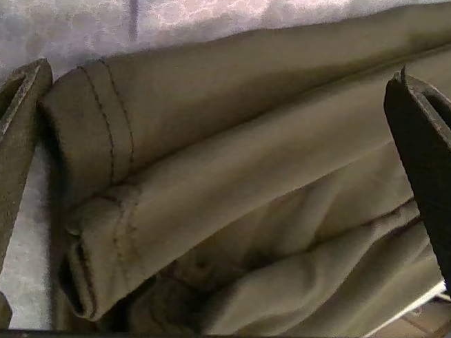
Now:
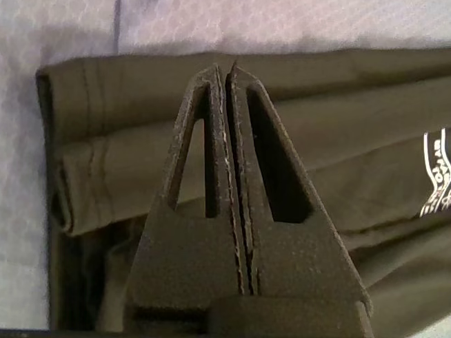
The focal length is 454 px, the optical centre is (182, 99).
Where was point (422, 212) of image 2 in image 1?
hidden
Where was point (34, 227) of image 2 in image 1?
[32, 283]
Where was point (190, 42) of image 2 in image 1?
[230, 16]
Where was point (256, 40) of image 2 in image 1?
[305, 6]
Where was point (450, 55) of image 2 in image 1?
out of view
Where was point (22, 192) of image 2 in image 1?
[14, 245]
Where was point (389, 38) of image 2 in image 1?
out of view
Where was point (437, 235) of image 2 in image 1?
out of view
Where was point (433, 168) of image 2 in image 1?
out of view
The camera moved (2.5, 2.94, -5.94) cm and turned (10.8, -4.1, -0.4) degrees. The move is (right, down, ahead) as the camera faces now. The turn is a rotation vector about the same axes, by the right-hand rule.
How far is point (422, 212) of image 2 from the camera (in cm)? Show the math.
In image 1: hidden, so can't triangulate
Depth by eye ≈ 34.6 cm
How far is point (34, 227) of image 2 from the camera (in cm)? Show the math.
In image 1: (32, 283)
Lens distortion: small
Corrected for the turn = (32, 283) rotated by (-10.8, 4.1, 0.4) degrees = (52, 386)
Shift in y = 386 − 227 = 159 px
Pixels from centre = 386 − 99 = 287 px
Depth = (focal length × move down − pixels from centre × move ahead) / shift = (454 × 2.94 − 287 × (-5.94)) / 159 = (1334.76 − (-1704.78)) / 159 = 3039.54 / 159 = 19.1 cm
